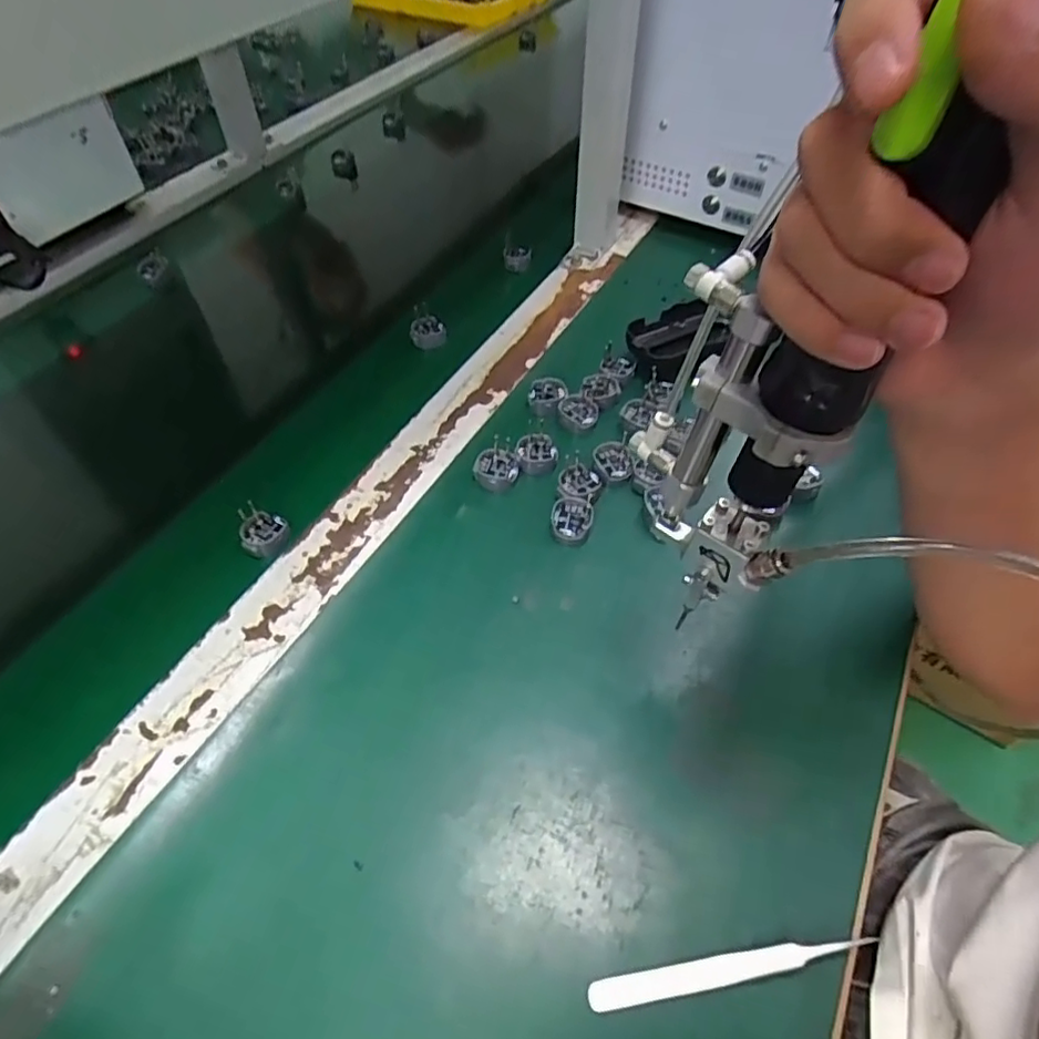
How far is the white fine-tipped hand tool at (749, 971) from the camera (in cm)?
25.8
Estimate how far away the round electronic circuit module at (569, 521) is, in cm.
39.8
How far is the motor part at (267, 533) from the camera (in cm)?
40.4
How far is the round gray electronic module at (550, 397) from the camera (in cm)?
46.7
